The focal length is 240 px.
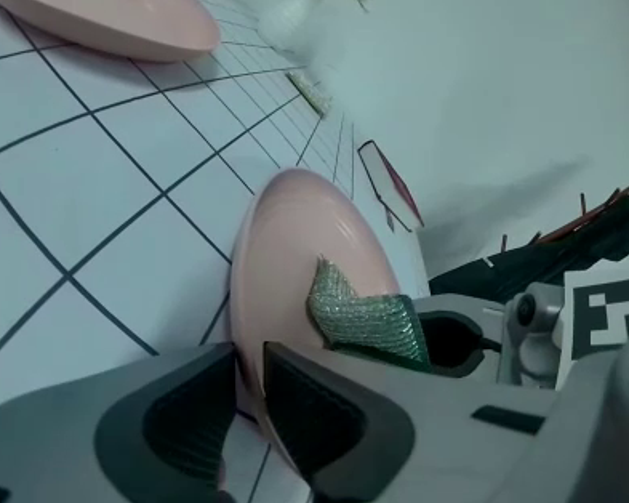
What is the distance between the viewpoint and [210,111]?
172 millimetres

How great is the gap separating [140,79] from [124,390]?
19.1cm

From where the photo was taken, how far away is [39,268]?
5.2 cm

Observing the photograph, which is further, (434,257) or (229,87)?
(434,257)

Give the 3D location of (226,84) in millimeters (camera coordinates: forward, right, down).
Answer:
(213, -87, -182)

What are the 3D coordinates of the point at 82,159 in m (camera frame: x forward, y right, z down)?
(0.075, -0.107, -0.043)

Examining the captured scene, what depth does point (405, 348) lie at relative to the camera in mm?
142

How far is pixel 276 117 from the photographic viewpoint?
0.280 m

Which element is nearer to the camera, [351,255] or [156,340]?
[156,340]

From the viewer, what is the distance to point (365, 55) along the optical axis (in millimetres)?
668

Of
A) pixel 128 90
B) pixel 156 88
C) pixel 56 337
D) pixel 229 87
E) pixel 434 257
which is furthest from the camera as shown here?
pixel 434 257

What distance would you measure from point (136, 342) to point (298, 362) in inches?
2.60

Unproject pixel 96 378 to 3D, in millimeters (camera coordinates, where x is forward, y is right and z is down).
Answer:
(54, -67, 45)

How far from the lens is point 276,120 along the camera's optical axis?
0.908 feet

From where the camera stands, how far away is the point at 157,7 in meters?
0.148

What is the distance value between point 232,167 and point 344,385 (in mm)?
161

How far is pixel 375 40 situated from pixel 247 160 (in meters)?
0.792

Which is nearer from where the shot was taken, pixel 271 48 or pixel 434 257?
pixel 271 48

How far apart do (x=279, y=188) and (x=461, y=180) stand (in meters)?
0.992

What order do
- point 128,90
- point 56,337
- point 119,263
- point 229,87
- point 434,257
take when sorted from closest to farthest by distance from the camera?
point 56,337
point 119,263
point 128,90
point 229,87
point 434,257

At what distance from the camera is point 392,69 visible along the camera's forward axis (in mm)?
690

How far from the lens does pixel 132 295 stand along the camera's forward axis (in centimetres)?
8.3

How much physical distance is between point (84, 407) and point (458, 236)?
125.3 cm
